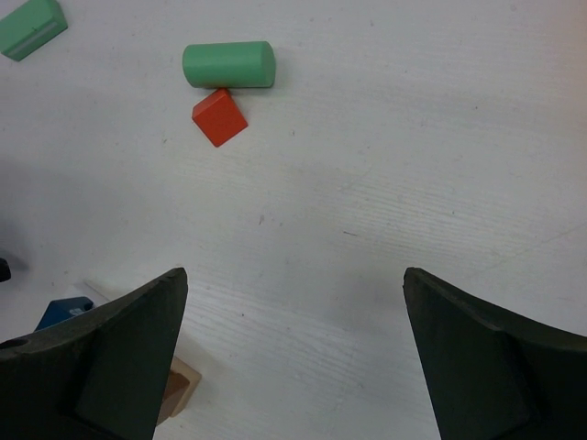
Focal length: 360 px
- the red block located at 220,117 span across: 0.030 m
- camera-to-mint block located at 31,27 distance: 0.287 m
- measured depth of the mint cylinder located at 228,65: 0.235 m
